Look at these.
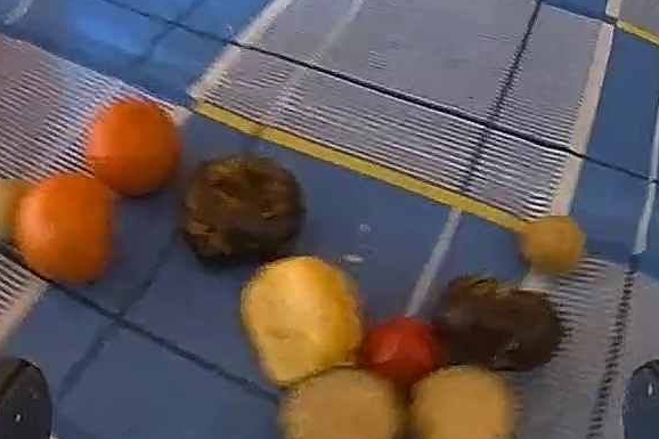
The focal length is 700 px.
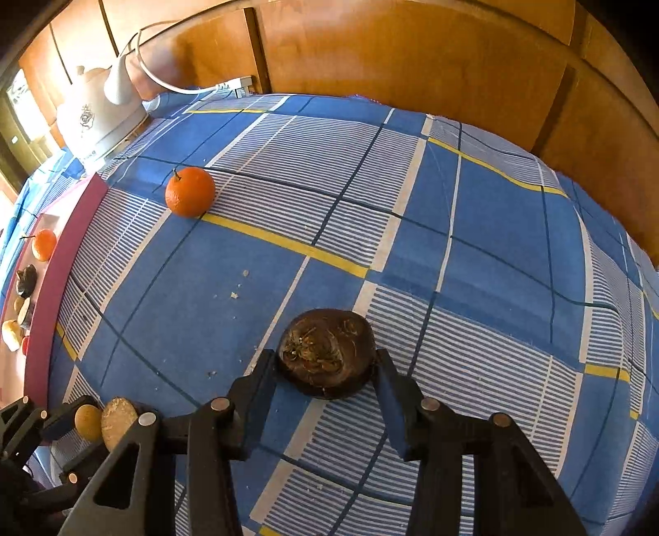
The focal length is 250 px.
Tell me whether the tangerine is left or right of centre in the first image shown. Left
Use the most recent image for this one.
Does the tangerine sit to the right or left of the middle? Left
